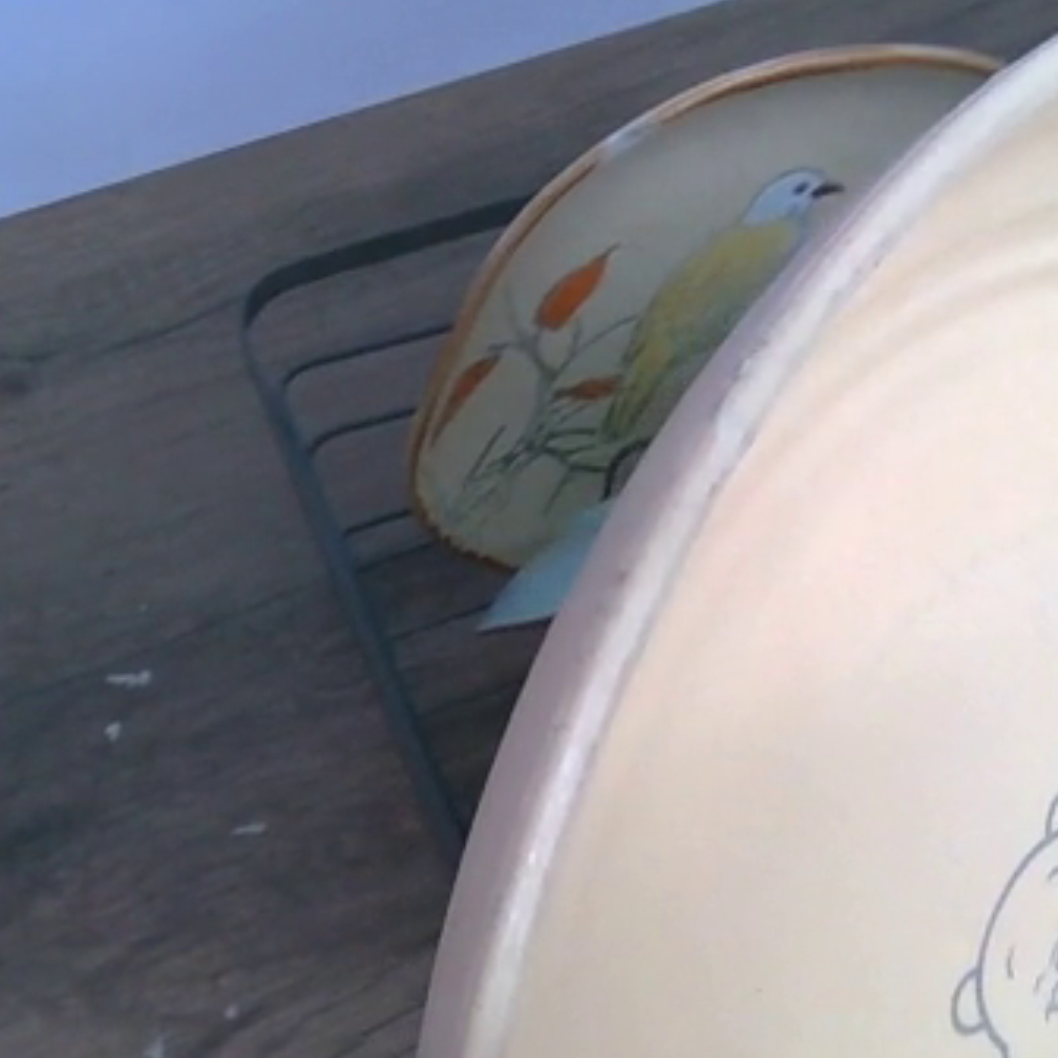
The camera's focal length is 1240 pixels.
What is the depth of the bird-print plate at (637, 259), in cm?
32.0
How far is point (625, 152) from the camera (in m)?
0.278
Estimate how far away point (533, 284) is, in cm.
31.8
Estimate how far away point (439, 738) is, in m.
0.414
